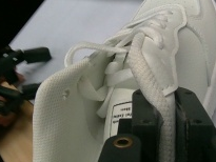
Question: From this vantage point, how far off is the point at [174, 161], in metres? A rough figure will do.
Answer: It's 0.08 m away.

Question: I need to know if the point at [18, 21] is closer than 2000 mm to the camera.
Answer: Yep.

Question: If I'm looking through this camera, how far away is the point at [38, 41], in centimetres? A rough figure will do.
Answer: Roughly 47 cm from the viewpoint.

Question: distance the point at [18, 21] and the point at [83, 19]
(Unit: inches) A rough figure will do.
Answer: 29 in or so.

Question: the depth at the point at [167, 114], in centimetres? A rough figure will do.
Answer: Somewhere near 9 cm.

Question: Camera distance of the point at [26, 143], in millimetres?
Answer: Around 362 mm.

